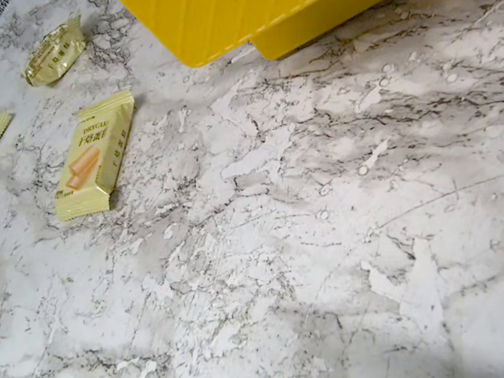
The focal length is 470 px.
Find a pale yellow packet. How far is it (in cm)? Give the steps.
Location: (90, 175)
Endpoints: (78, 216), (110, 97)
Apparent size = √((110 - 78)² + (216 - 97)²) = 123 px
Real size ≈ 8.8 cm
Distance from the camera = focal length × real size / apparent size = 470 × 8.8 / 123 = 33.6 cm
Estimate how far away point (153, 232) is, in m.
0.286
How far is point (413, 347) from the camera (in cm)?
17.8
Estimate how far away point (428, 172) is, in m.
0.206
